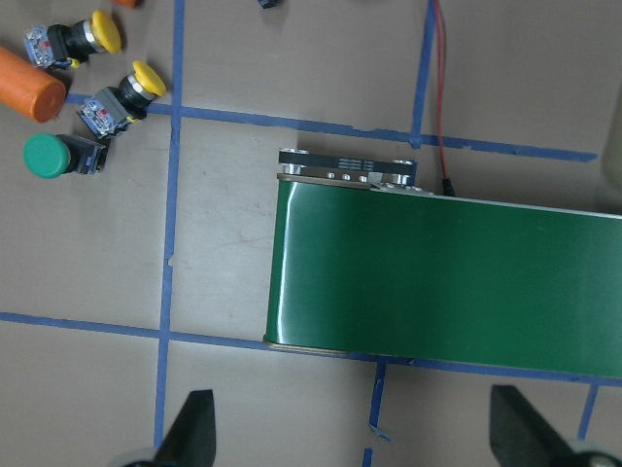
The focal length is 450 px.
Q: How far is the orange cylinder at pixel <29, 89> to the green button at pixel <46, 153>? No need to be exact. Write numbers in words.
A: three inches
